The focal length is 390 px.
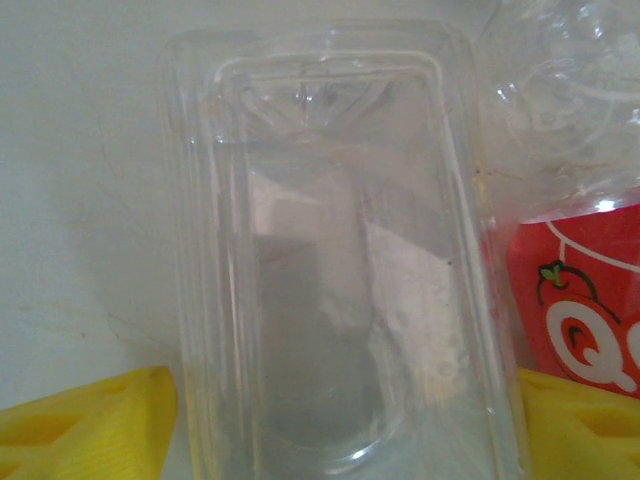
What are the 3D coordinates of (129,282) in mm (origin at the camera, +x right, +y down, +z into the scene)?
(-53, 12, 108)

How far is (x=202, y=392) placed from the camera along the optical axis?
107mm

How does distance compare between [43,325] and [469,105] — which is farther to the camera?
[469,105]

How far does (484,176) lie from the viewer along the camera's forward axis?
0.402ft

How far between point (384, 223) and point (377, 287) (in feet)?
0.063

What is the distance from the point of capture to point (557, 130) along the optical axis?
0.419 feet

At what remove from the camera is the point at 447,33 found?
126 millimetres

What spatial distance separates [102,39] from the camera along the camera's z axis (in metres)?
0.113

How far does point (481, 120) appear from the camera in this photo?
0.410ft

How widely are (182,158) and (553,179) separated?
4.54 inches

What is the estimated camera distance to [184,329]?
0.355 feet

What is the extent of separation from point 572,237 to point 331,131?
0.070 m

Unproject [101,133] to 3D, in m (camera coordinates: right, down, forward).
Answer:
(-0.062, -0.030, 0.110)

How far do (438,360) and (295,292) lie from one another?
47 mm

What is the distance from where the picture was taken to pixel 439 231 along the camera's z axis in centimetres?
12.0
